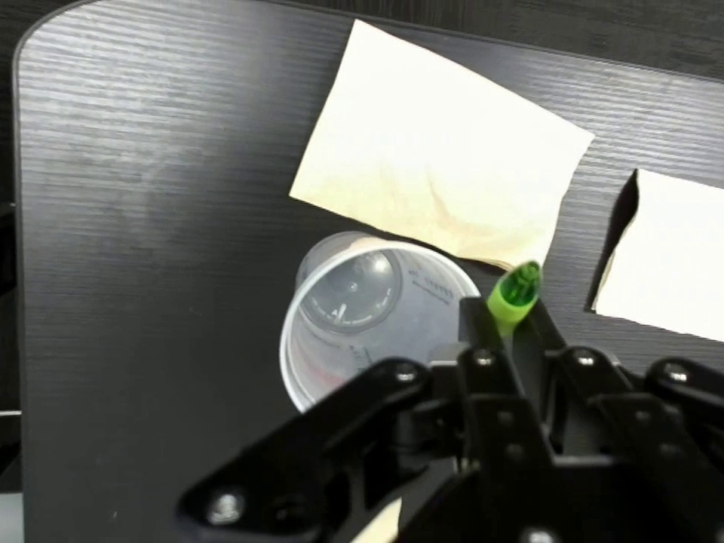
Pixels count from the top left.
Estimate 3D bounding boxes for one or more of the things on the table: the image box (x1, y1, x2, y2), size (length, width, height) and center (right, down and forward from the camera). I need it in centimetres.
- beige paper napkin: [290, 21, 594, 268], [16.0, 10.4, 1.6], [5.3, -6.5, 32.7] cm

